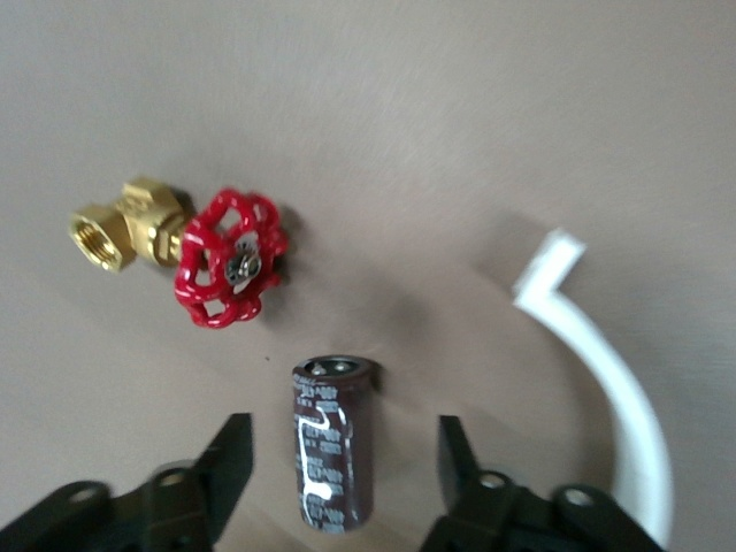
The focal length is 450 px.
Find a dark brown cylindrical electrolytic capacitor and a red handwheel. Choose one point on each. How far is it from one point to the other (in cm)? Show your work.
Dark brown cylindrical electrolytic capacitor: at (332, 446), depth ≈ 16.2 cm
Red handwheel: at (228, 259), depth ≈ 14.7 cm
Gap across the image ≈ 7.5 cm
Depth gap = 16.2 - 14.7 = 1.5 cm
Distance = sqrt(gap across the image^2 + depth gap^2) = sqrt(7.5^2 + 1.5^2) = 7.6 cm
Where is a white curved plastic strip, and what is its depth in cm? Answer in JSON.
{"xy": [621, 397], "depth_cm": 14.0}
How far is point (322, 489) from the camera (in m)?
0.166
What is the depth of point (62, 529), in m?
0.093
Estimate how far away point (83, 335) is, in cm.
21.5
